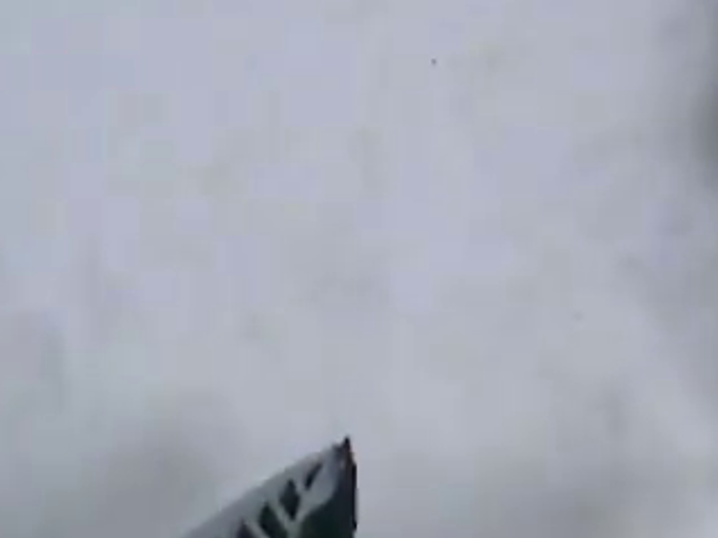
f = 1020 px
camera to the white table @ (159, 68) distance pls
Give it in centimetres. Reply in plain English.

The white table @ (159, 68) sits 21.1 centimetres from the camera.

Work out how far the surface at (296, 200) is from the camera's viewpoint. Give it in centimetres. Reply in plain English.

Measured from the camera, the surface at (296, 200) is 19.5 centimetres away.

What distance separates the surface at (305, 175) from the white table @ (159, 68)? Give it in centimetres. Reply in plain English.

As the crow flies, the surface at (305, 175) to the white table @ (159, 68) is 4.0 centimetres.

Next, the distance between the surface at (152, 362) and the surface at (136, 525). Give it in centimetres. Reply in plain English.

The distance of the surface at (152, 362) from the surface at (136, 525) is about 2.9 centimetres.

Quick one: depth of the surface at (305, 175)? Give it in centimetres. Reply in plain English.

The surface at (305, 175) has a depth from the camera of 19.7 centimetres.

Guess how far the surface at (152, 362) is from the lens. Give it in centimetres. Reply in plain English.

The depth of the surface at (152, 362) is 18.4 centimetres.

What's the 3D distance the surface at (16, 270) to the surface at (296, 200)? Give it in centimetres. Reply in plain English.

The 3D distance between the surface at (16, 270) and the surface at (296, 200) comes to 5.3 centimetres.

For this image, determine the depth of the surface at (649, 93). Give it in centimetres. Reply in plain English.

The camera is separated from the surface at (649, 93) by 19.8 centimetres.

